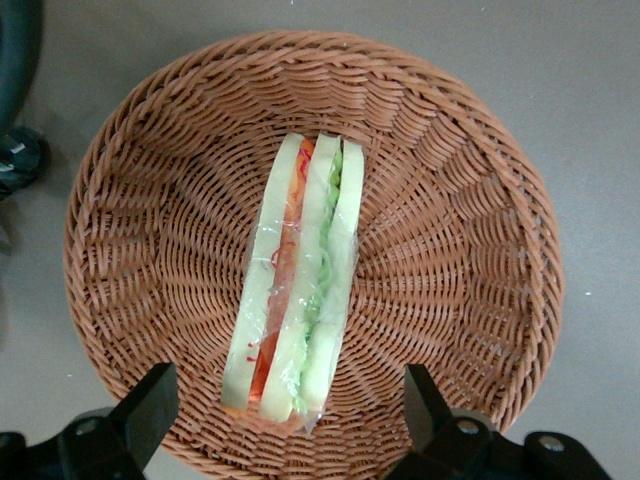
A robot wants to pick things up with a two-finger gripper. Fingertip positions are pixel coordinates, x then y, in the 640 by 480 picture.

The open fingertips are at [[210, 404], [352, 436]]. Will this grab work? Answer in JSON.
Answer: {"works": false, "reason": "slips"}

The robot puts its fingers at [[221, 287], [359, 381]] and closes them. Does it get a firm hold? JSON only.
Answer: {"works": true}

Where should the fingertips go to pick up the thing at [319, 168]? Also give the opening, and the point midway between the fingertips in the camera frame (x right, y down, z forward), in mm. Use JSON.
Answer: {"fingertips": [[223, 306], [374, 322]], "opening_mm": 73, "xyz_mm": [-12, 33, 184]}

